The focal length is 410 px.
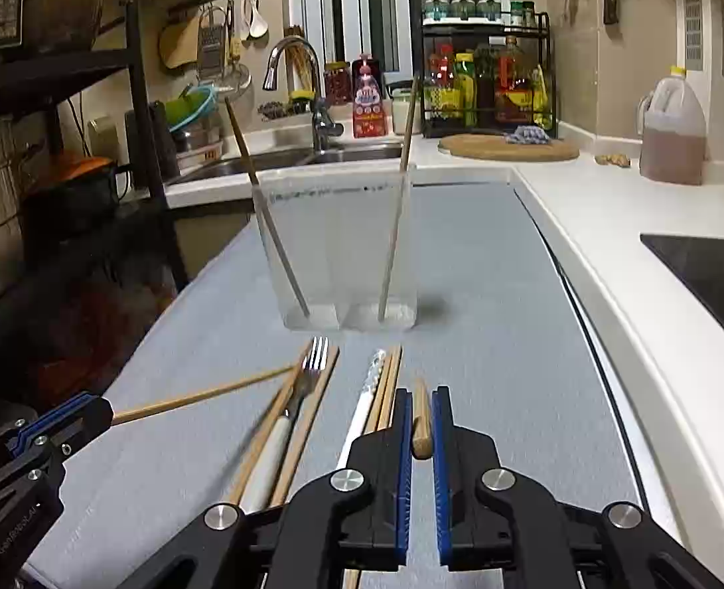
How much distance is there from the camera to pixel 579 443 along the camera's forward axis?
9.53 inches

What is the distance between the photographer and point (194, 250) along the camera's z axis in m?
0.99

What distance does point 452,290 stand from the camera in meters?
0.45

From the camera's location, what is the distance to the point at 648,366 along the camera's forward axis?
224 millimetres

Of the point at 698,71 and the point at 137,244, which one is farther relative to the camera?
the point at 137,244

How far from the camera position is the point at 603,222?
45.5 cm

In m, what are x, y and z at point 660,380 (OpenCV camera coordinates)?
(0.191, 0.056, 0.207)

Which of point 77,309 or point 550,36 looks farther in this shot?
point 550,36

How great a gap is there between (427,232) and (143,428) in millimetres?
461

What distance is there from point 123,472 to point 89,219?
70.4cm

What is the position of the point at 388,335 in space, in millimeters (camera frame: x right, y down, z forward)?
(26, 40, 395)

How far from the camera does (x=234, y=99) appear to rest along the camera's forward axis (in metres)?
1.30

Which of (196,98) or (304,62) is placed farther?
(304,62)

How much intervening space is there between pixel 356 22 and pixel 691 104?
1140 millimetres

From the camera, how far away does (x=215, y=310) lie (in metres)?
0.48

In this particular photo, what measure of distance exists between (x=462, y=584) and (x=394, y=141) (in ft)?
4.02

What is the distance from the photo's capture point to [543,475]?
0.23 m

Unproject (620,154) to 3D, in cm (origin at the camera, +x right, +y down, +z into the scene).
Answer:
(58.5, -33.3, 76.2)

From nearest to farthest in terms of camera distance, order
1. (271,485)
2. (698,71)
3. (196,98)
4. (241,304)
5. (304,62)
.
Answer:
(271,485) → (241,304) → (698,71) → (196,98) → (304,62)

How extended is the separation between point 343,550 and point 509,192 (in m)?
0.76

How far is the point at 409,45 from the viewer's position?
1.24 m

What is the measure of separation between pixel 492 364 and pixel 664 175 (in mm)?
650

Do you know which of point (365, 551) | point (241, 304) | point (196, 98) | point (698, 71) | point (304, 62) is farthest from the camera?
point (304, 62)
